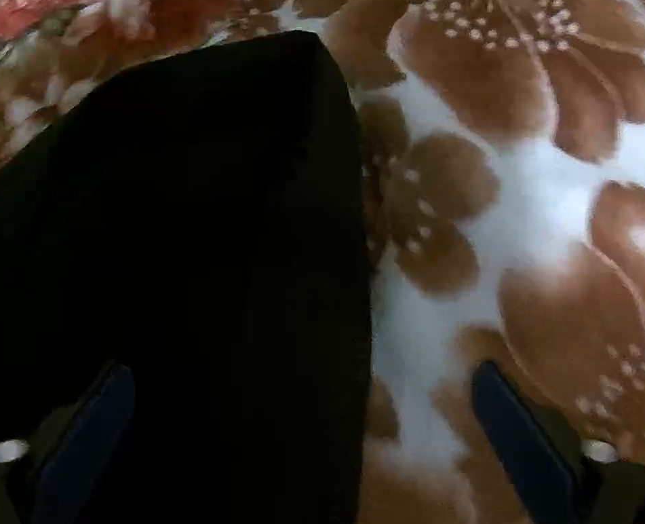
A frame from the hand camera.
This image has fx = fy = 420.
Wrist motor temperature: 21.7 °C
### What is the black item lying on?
A flower-patterned cloth

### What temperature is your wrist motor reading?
21.7 °C

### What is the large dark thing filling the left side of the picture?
A piece of black fabric

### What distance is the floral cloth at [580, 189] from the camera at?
Roughly 148 millimetres.

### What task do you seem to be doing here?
You seem to be handling or folding a piece of black fabric.

